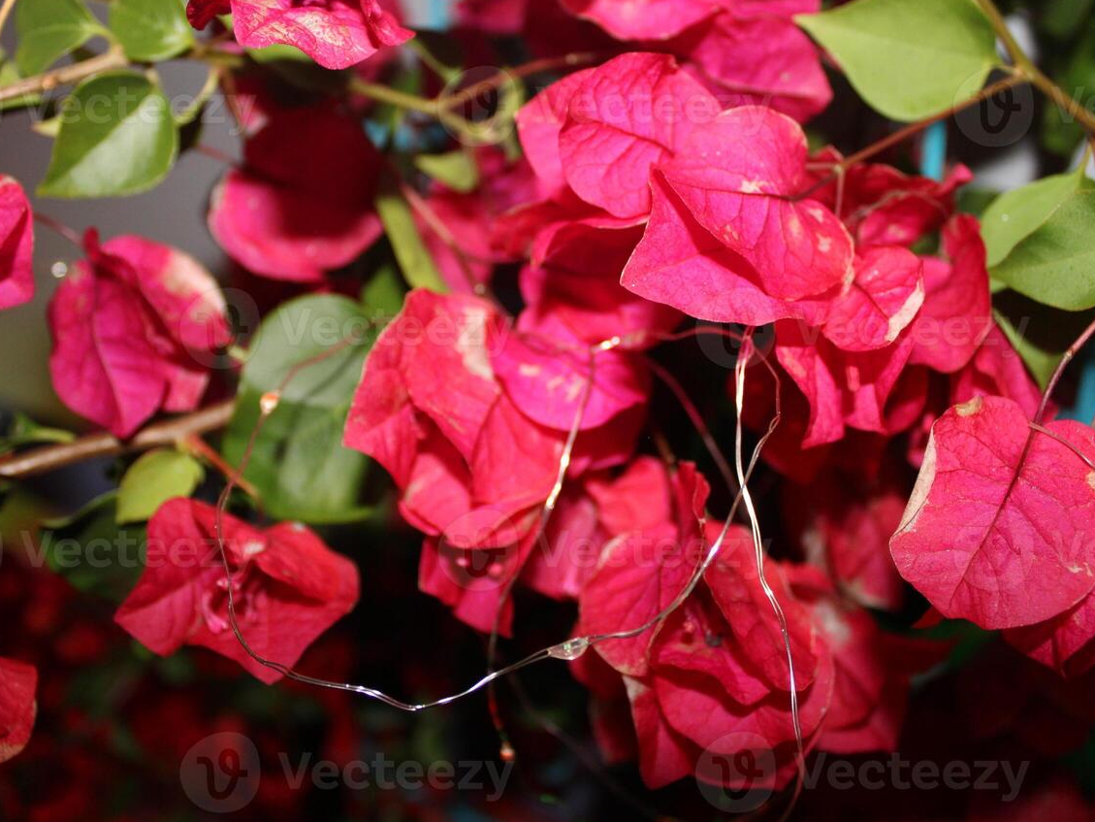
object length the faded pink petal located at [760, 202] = 3.5 centimeters
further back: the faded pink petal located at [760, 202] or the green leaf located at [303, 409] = the green leaf
